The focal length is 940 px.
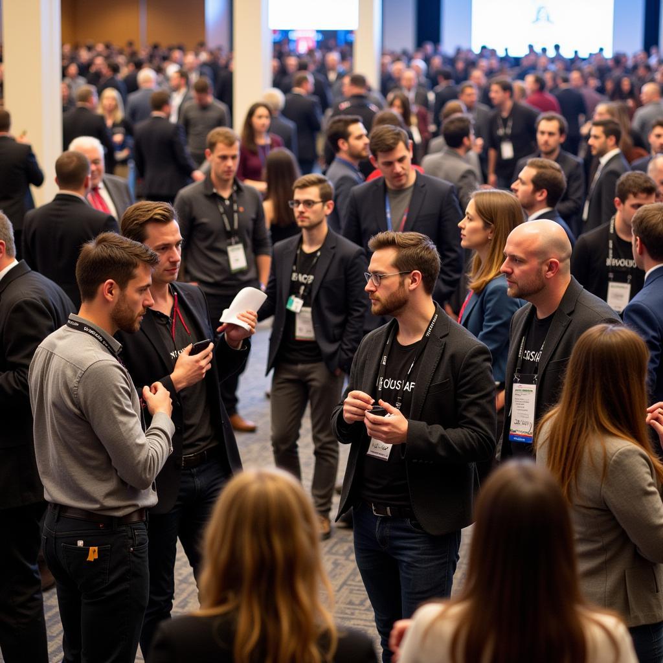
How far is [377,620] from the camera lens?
2.86 m

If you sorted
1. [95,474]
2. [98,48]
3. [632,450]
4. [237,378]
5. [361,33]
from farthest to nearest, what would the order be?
[98,48] → [361,33] → [237,378] → [95,474] → [632,450]

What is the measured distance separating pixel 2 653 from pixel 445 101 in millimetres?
10268

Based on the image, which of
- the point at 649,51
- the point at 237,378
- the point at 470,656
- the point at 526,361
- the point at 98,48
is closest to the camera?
the point at 470,656

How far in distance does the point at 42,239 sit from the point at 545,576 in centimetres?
386

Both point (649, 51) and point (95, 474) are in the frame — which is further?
point (649, 51)

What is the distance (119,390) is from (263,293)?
87cm

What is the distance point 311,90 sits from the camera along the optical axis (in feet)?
37.3

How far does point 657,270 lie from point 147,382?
180cm

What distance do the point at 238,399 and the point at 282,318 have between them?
1.92 m

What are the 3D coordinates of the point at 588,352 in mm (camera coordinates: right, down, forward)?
(586, 48, 2143)

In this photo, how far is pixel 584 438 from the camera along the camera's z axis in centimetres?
215

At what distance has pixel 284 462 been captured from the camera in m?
4.63

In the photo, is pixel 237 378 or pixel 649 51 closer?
pixel 237 378

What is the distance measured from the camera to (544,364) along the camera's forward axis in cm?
289

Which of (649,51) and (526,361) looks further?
(649,51)

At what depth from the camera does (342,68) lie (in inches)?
677

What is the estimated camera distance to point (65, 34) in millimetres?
27828

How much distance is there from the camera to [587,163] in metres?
9.08

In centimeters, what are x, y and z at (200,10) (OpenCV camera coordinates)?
(-379, -928, 2711)

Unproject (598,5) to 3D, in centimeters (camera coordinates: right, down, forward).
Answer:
(744, -908, 2614)

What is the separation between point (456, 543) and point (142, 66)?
13997mm

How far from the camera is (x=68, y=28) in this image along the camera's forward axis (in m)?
27.9
